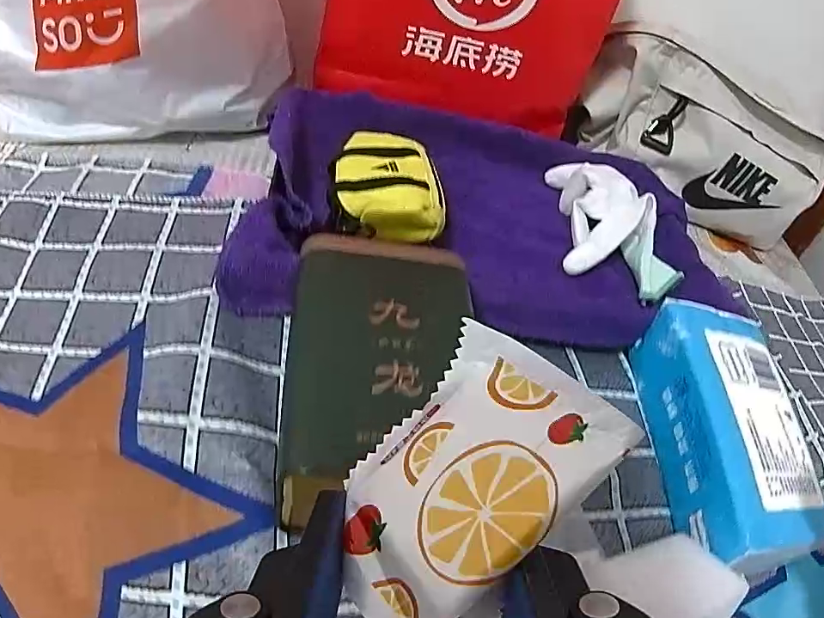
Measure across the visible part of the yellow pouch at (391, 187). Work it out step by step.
Real size ≈ 7.0 cm
Endpoints: (331, 181), (442, 192)
Size in the image = √((442 − 331)² + (192 − 181)²) = 112 px
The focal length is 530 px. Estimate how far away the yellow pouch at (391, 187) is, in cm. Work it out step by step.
Distance from the camera = focal length × real size ÷ size in the image = 530 × 7.0 ÷ 112 = 33.1 cm
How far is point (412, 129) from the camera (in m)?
0.392
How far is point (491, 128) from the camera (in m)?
0.406
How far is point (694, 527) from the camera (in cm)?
24.4
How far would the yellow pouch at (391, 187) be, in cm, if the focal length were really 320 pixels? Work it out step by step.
Distance from the camera = focal length × real size ÷ size in the image = 320 × 7.0 ÷ 112 = 20.0 cm
